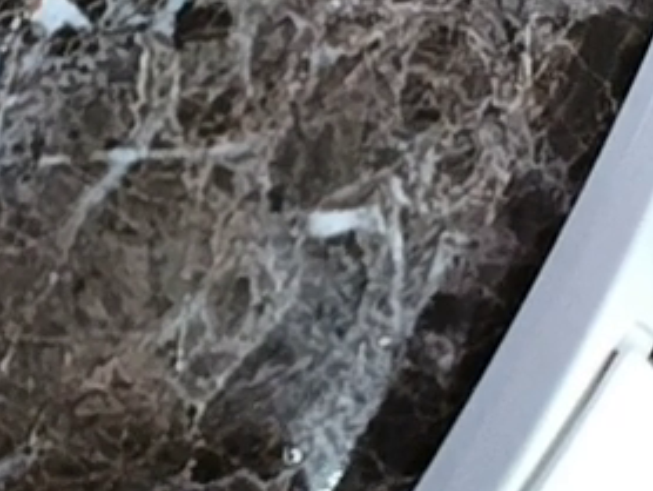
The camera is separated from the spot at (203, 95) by 0.108 m.
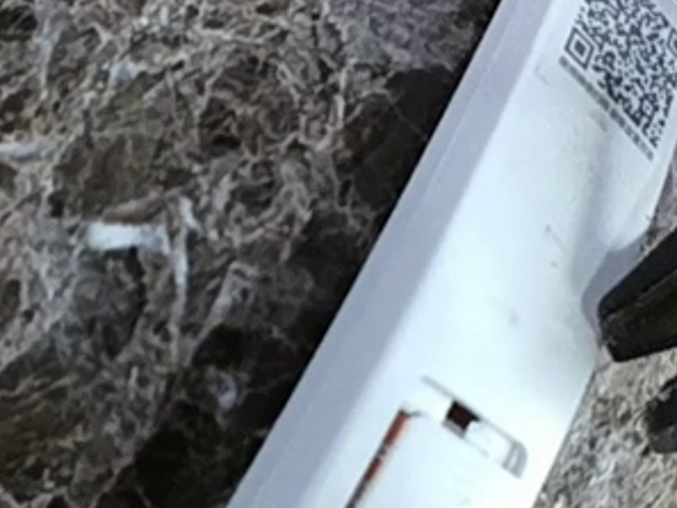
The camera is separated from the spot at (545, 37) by 0.115 m.
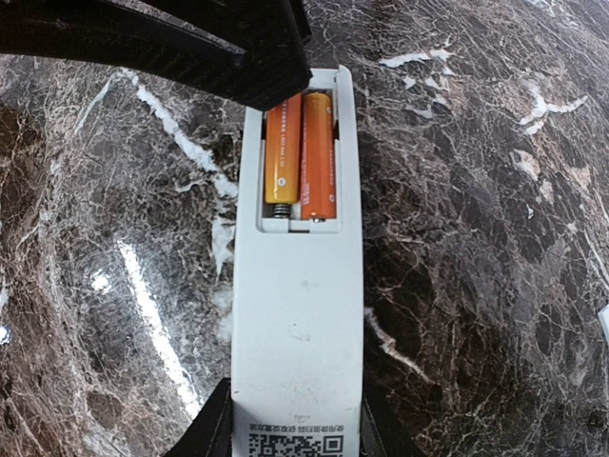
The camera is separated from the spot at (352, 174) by 0.094 m.
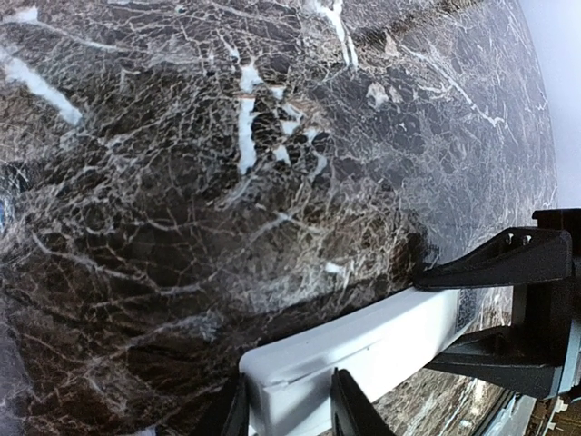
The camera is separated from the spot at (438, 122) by 0.165 m.
